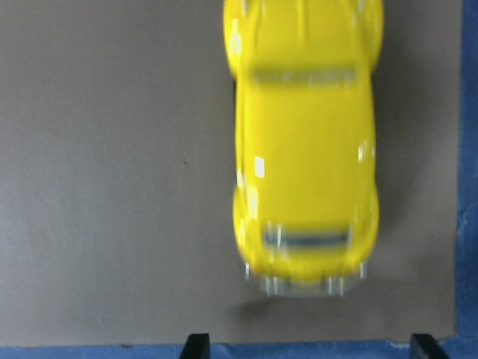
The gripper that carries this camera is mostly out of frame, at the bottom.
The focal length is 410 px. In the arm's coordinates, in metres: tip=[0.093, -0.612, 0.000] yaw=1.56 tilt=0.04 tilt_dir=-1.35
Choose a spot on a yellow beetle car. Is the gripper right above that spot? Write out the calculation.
Yellow beetle car: pixel (302, 45)
Going straight down, the gripper lands at: (308, 346)
Gap right in the image ≈ -0.001 m
Gap up in the image ≈ 0.107 m
Image right, in the arm's axes = (cos(yaw), sin(yaw)) = (cos(1.56), sin(1.56)) = (0.011, 1.000)
Image up, in the arm's axes = (-sin(yaw), cos(yaw)) = (-1.000, 0.011)
Move = gap right × image right + gap up × image up = -0.001 × (0.011, 1.000) + 0.107 × (-1.000, 0.011) = (-0.107, 0.000) m
Target = tip + move = (0.093, -0.612) + (-0.107, 0.000) = (-0.014, -0.612) m
Length of the move = √((-0.107)² + 0.000²) = 0.107 m
Lined up (within 0.02 m)? 0.107 ≥ 0.02, so no
